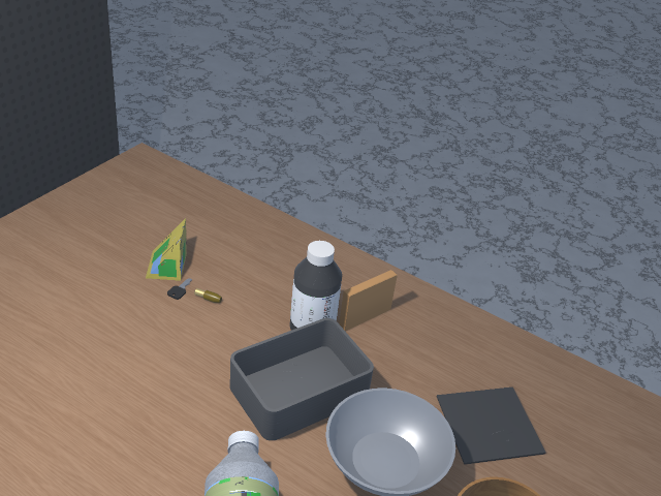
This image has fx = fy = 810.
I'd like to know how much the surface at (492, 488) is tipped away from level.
~90 degrees
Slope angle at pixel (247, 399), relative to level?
~90 degrees
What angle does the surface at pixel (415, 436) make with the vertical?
~51 degrees
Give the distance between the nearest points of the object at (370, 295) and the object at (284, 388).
~0.03 m
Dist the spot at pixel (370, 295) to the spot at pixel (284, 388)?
~0.16 m
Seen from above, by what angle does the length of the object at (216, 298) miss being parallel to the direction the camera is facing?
~73 degrees
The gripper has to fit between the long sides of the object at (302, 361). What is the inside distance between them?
~0.09 m
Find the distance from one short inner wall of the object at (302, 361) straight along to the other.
~0.13 m
